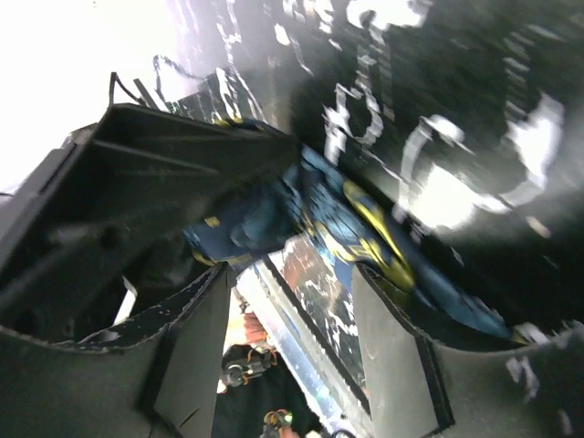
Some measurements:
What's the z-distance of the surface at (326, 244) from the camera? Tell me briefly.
Roughly 16 cm from the viewpoint.
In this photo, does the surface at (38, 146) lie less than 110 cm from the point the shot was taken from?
Yes
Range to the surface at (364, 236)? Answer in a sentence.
I'd say 13 cm.
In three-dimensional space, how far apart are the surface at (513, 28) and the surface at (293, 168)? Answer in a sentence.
The distance is about 10 cm.
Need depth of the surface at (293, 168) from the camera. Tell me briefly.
Approximately 15 cm.
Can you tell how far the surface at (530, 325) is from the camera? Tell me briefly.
Around 9 cm.
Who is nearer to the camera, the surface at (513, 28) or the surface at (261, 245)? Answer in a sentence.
The surface at (513, 28) is in front.
